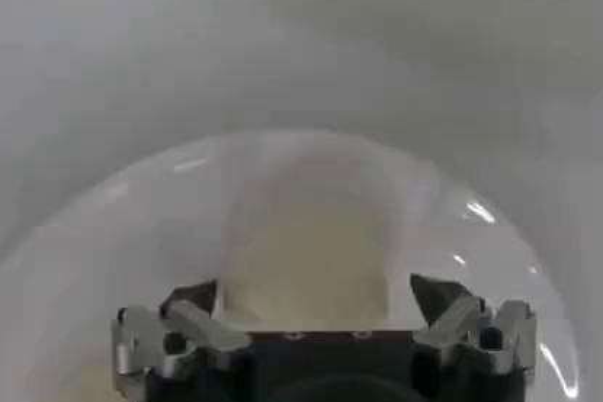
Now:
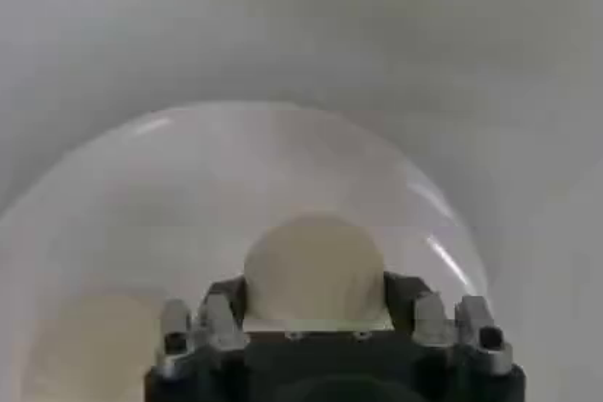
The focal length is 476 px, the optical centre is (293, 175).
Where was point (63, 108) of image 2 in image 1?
[79, 130]
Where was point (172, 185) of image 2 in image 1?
[196, 219]
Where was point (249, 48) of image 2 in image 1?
[286, 67]
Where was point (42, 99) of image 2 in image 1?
[57, 120]
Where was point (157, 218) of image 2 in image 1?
[179, 255]
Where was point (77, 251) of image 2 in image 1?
[89, 291]
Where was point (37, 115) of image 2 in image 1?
[50, 137]
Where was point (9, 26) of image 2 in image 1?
[24, 39]
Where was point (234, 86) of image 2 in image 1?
[268, 109]
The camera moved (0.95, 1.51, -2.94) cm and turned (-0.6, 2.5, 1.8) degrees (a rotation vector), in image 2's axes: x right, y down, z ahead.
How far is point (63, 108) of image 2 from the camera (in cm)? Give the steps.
Match in image 1: (79, 130)
Lens distortion: small
Corrected for the turn = (79, 130) rotated by (0.6, -2.5, -1.8) degrees = (52, 131)
Shift in y = 131 - 108 = 23 px
Pixels from centre = 131 - 175 = -44 px
Depth = (focal length * move down - pixels from centre * move ahead) / shift = (476 * 1.51 - (-44) * (-2.94)) / 23 = (718.76 - 129.36) / 23 = 589.4 / 23 = 25.6 cm
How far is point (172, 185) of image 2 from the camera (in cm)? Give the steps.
Match in image 1: (196, 219)
Lens distortion: small
Corrected for the turn = (196, 219) rotated by (0.6, -2.5, -1.8) degrees = (176, 218)
Shift in y = 218 - 185 = 33 px
Pixels from centre = 218 - 175 = 43 px
Depth = (focal length * move down - pixels from centre * move ahead) / shift = (476 * 1.51 - 43 * (-2.94)) / 33 = (718.76 - (-126.42)) / 33 = 845.18 / 33 = 25.6 cm
